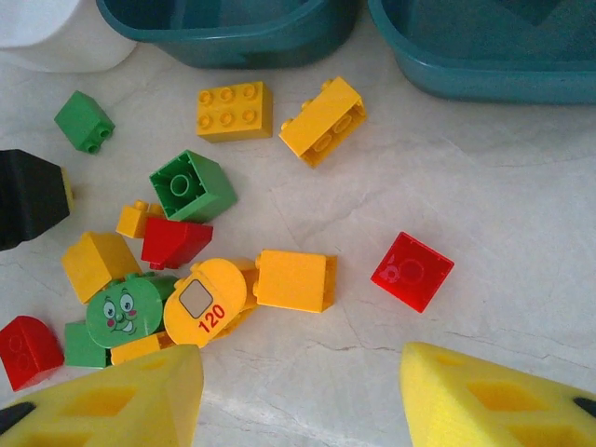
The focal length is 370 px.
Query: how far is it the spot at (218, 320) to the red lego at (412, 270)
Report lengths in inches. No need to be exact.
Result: approx 4 in
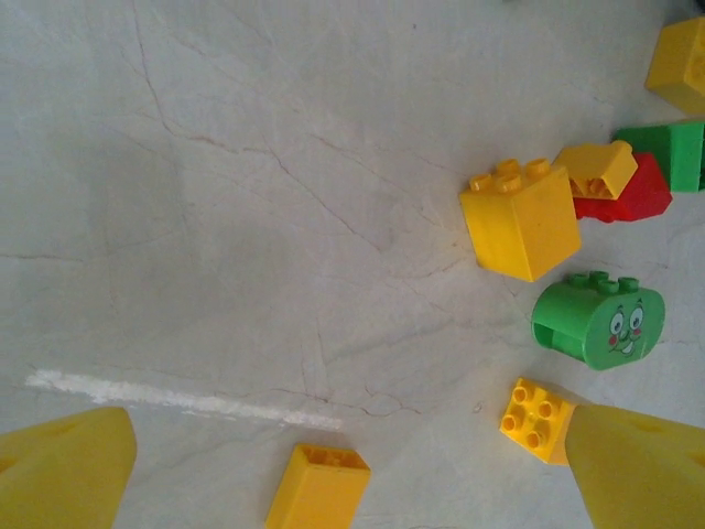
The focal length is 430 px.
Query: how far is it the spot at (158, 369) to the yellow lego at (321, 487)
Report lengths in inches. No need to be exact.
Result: approx 3 in
